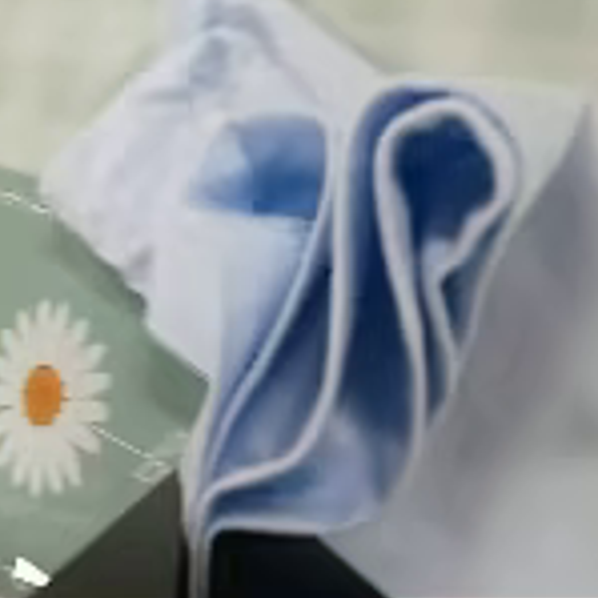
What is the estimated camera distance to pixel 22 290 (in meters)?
0.60

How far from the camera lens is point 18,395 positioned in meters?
0.59

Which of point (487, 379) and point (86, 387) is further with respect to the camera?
point (86, 387)

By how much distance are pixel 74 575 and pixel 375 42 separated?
0.37 metres

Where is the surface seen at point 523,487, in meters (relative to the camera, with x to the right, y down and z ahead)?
(0.088, 0.074, 0.373)

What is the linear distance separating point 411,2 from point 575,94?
0.309 feet

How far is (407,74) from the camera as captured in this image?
17.30 inches

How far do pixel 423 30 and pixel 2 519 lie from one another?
399 mm

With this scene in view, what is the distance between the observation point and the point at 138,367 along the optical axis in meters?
0.53

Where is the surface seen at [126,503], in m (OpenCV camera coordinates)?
(-0.099, 0.119, 0.523)

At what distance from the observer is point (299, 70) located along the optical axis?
47.5cm

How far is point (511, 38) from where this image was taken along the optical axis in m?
0.41

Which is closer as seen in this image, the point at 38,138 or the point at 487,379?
the point at 487,379

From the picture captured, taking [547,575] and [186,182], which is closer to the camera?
[547,575]

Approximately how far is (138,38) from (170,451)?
254 mm

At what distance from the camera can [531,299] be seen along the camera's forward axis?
14.70 inches

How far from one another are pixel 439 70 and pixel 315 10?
86 mm

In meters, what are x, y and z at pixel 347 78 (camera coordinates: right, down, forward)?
(0.023, -0.107, 0.455)

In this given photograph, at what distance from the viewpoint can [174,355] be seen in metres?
0.51

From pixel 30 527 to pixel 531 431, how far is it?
339 mm

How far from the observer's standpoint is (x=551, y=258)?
0.37 meters
